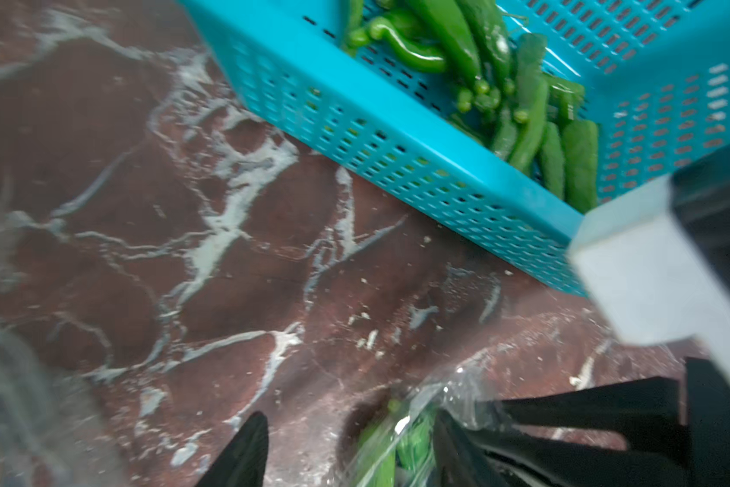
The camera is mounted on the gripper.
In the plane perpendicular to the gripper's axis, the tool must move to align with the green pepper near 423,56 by 5 cm right and 11 cm up.
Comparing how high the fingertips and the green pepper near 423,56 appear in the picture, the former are lower.
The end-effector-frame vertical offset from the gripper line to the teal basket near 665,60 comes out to 12 cm up.
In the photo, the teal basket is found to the right of the gripper.
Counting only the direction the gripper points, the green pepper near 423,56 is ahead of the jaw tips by 16 cm.
